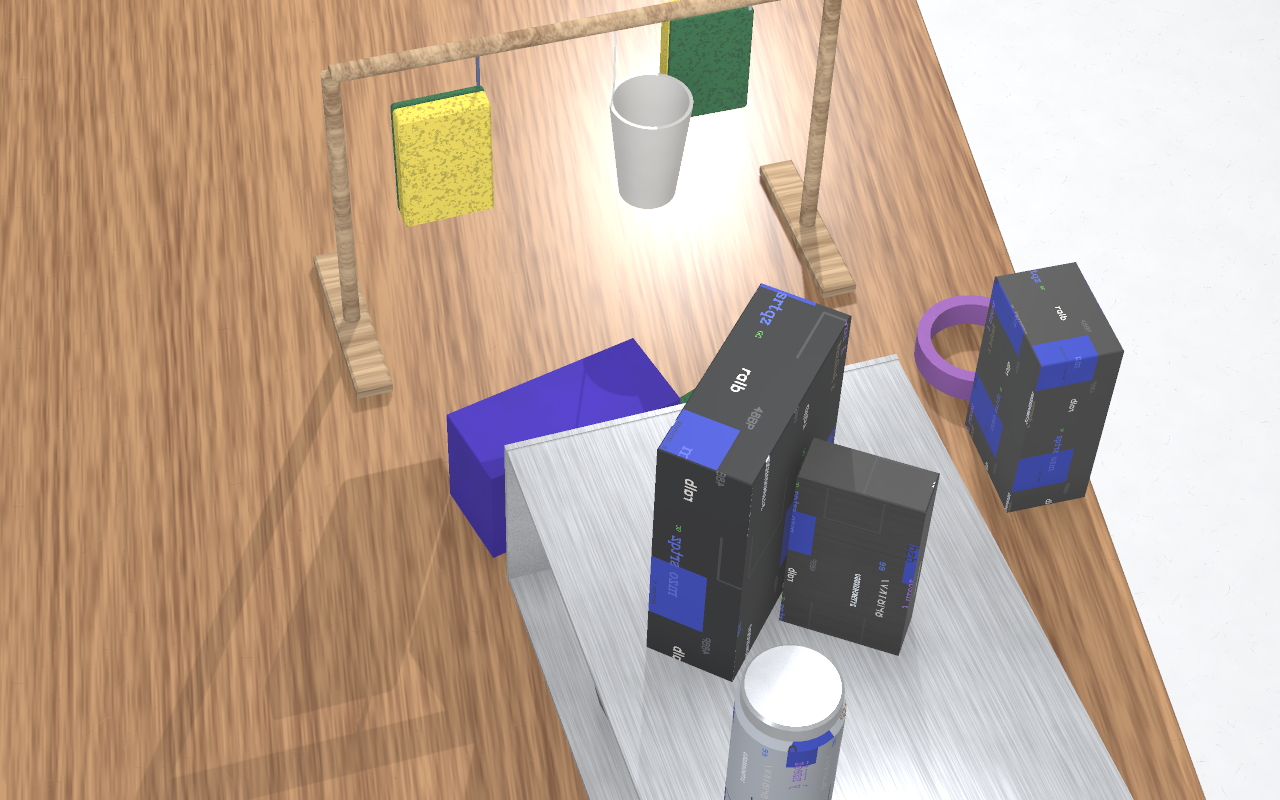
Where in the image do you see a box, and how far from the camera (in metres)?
(740, 478), 1.432 metres

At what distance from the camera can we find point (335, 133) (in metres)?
1.824

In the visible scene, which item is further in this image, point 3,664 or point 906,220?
point 906,220

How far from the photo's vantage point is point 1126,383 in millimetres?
3084

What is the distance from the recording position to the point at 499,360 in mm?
1979

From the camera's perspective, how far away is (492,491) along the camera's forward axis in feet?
5.850

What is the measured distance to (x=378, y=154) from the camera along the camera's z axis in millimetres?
2136

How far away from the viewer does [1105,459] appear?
3.000 m

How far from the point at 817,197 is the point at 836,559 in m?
0.572

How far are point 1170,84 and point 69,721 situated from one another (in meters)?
2.205

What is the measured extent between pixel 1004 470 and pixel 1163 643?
1024 mm

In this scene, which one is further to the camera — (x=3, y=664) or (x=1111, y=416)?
(x=1111, y=416)

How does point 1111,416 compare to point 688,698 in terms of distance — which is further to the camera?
point 1111,416

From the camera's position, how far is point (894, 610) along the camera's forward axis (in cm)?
156.8

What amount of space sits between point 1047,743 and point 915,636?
116 millimetres

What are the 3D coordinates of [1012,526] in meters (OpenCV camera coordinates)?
(0.292, 0.099, 1.881)

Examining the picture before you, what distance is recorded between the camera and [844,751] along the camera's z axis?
1553mm

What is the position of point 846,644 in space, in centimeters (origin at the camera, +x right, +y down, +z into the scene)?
(13.9, 16.4, 160.9)
